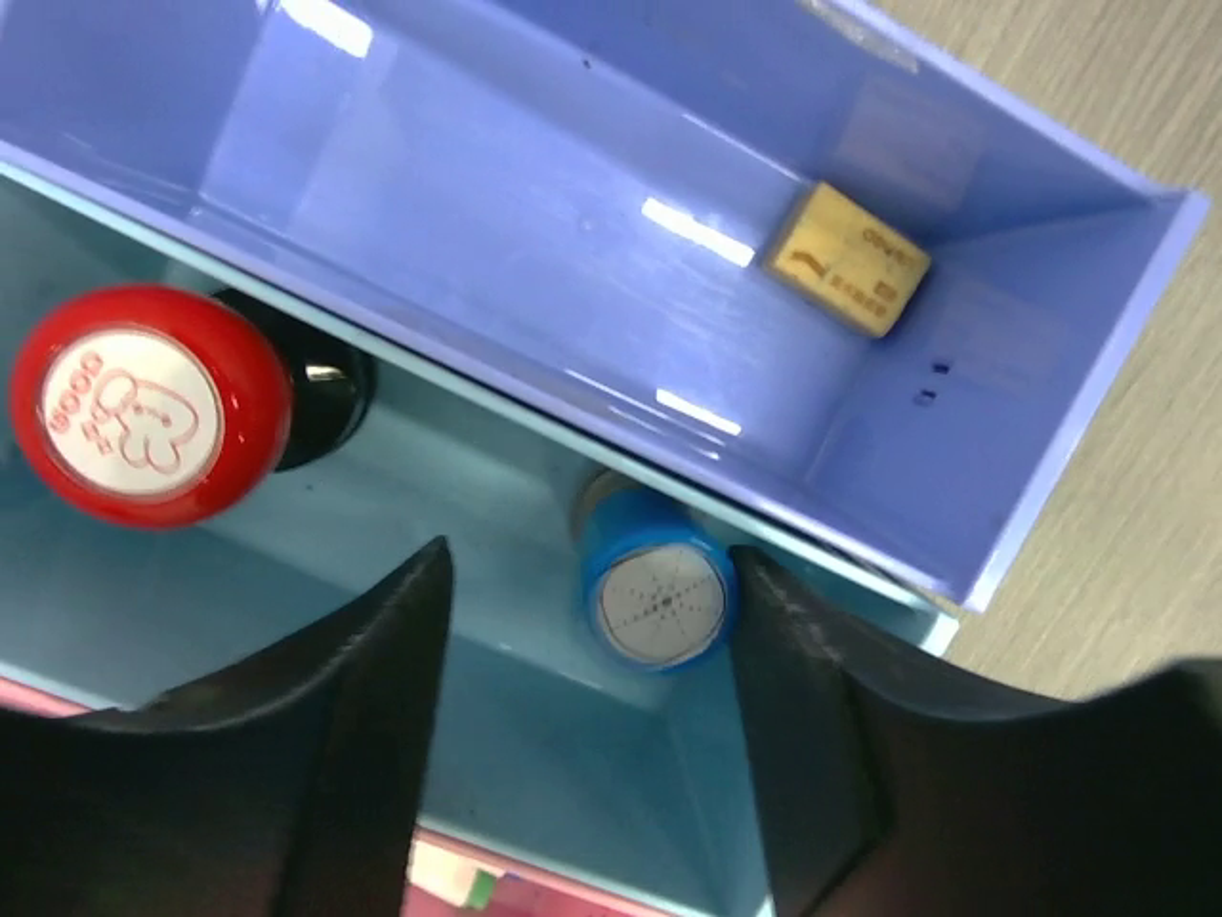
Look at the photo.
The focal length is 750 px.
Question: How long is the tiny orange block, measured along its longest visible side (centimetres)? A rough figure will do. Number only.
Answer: 3

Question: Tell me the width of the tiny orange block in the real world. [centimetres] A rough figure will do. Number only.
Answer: 2

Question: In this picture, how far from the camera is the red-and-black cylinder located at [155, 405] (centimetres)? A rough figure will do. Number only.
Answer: 10

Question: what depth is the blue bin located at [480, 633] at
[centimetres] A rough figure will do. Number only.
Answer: 20

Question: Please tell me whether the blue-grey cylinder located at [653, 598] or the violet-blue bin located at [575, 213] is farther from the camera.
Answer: violet-blue bin

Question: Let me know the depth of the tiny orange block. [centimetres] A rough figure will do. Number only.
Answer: 17

